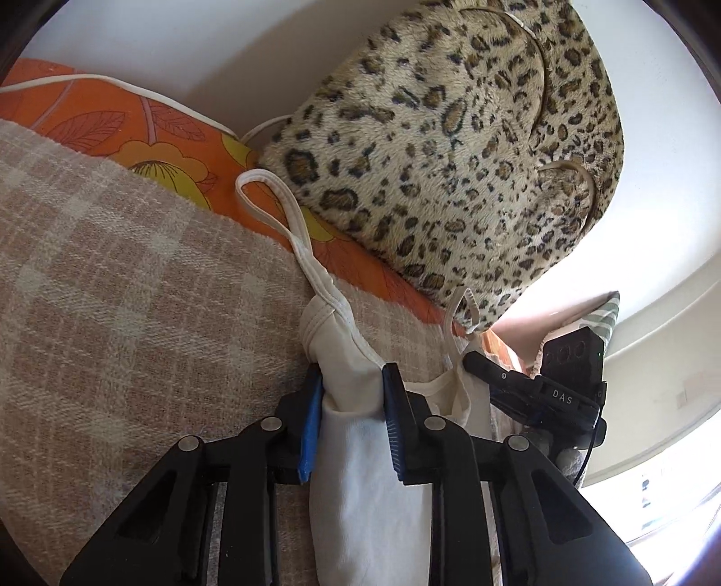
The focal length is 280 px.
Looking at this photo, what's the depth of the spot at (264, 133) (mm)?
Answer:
179 millimeters
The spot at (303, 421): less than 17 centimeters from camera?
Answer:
yep
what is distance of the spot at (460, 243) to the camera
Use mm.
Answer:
256 millimeters
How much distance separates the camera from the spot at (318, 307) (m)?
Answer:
0.123 meters
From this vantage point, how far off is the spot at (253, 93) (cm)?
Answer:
20.4 centimeters
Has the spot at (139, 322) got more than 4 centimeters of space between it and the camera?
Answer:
yep
